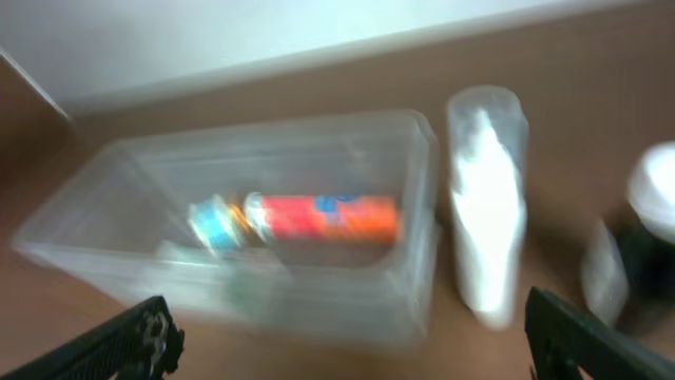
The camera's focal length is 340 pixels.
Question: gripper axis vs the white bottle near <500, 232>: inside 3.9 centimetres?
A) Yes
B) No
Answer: B

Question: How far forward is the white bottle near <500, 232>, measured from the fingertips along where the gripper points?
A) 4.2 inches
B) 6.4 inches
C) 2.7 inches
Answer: C

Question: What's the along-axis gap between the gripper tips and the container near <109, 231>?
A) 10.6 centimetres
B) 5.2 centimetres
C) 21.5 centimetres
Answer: C

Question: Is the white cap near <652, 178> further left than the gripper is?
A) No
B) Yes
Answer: A

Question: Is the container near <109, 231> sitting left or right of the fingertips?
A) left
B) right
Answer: A

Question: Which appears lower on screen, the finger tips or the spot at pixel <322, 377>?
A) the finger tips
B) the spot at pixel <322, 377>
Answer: B

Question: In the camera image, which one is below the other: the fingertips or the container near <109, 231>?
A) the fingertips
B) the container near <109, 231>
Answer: A

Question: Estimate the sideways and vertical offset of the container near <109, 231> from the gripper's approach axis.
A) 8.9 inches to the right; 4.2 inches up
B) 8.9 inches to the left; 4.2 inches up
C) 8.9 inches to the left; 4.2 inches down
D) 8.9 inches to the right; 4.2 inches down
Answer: C

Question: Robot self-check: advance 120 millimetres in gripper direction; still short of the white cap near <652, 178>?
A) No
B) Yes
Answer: A

